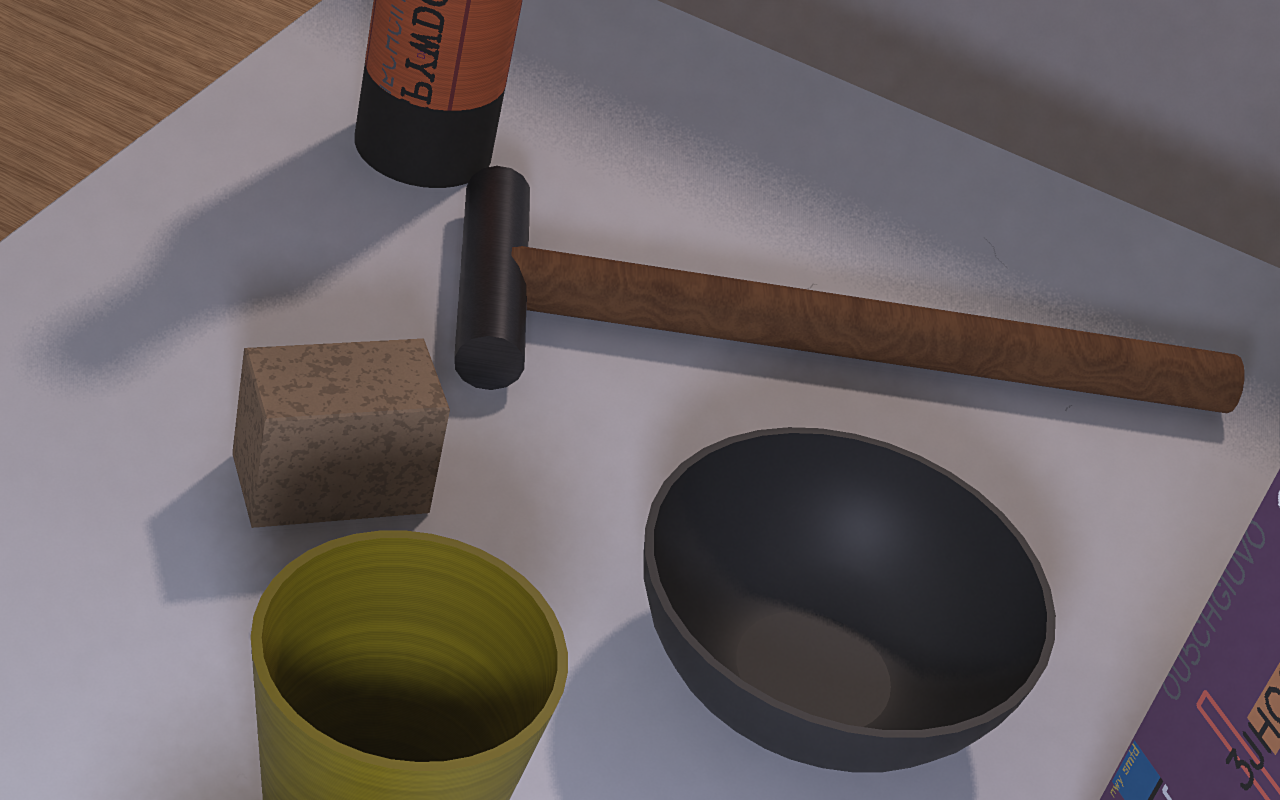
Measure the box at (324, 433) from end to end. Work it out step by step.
True span ≈ 7.6 cm
Opposite edges: (234, 438), (446, 427)
Span in the image = √((446 − 234)² + (438 − 427)²) = 212 px
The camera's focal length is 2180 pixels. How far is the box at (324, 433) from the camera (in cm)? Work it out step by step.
Distance = focal length × true span / span in the image = 2180 × 7.6 / 212 = 78.2 cm
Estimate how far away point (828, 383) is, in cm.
88.1
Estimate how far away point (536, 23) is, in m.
1.039
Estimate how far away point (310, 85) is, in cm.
96.3
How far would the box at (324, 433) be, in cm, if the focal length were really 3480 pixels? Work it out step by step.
Distance = focal length × true span / span in the image = 3480 × 7.6 / 212 = 124.8 cm
